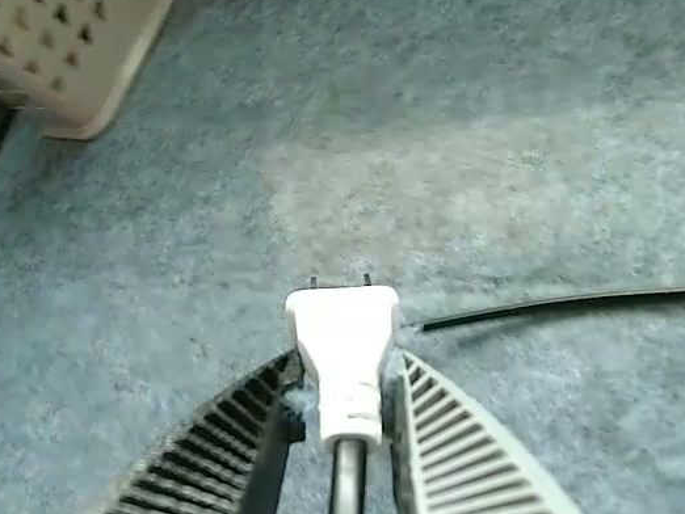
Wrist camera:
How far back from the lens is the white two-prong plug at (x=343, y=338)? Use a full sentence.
From the lens, the white two-prong plug at (x=343, y=338) is about 12.2cm away.

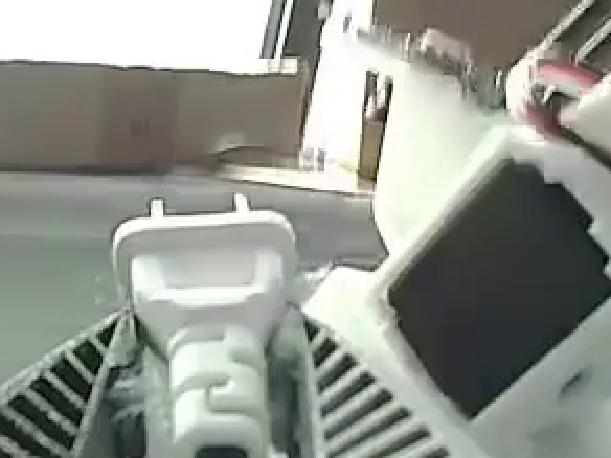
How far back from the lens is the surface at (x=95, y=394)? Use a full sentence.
From the lens, the surface at (x=95, y=394) is about 11.2cm away.

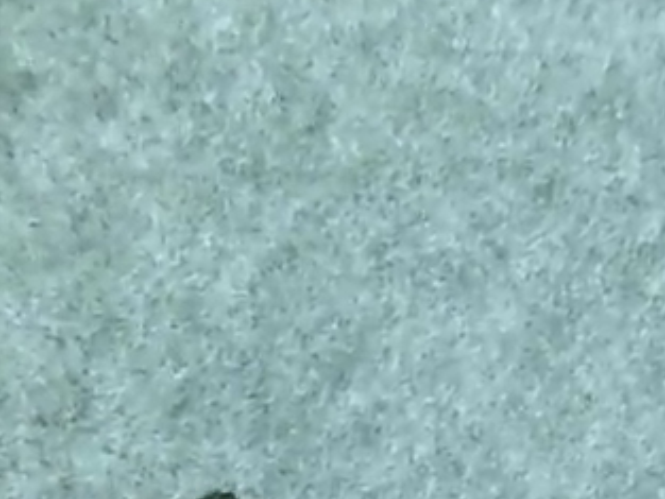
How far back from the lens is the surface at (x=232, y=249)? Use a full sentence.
From the lens, the surface at (x=232, y=249) is about 17.3cm away.

